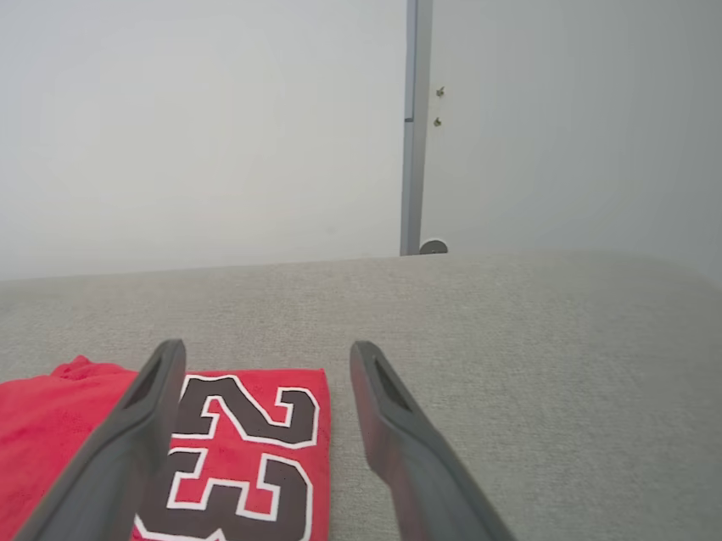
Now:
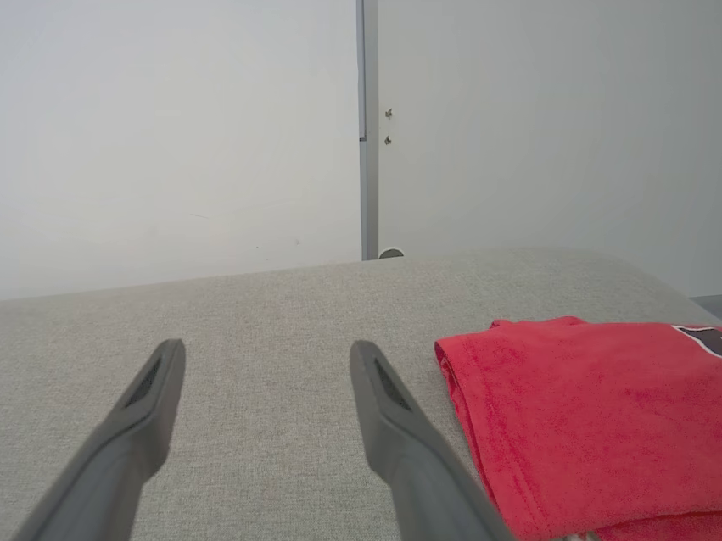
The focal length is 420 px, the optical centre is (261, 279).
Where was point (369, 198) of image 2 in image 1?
[410, 186]
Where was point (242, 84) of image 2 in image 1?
[276, 60]
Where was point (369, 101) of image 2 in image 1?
[416, 79]
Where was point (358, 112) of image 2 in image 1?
[402, 91]
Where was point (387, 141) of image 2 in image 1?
[436, 122]
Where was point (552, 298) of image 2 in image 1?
[607, 317]
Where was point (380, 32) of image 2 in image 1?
[433, 2]
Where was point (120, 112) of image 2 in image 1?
[149, 89]
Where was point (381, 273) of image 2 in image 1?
[414, 273]
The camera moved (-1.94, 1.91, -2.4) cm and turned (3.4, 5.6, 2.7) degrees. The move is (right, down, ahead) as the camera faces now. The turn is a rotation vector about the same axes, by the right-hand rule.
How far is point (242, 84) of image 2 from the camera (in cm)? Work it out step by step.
Match in image 1: (276, 60)
Lens distortion: small
With the camera's turn undone = (276, 60) rotated by (-3.4, -5.6, -2.7) degrees = (226, 91)
Parallax in x = 226 - 242 = -16 px
Pixels from centre = 226 - 261 = -35 px
Depth = (focal length * move right - pixels from centre * move ahead) / parallax = (420 * (-1.94) - (-35) * (-2.4)) / (-16) = (-814.8 - 84) / (-16) = -898.8 / (-16) = 56.2 cm
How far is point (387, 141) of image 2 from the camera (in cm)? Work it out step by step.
Match in image 1: (436, 122)
Lens distortion: small
With the camera's turn undone = (436, 122) rotated by (-3.4, -5.6, -2.7) degrees = (380, 148)
Parallax in x = 380 - 387 = -7 px, too small to triangulate
Depth ~ 66.8 cm
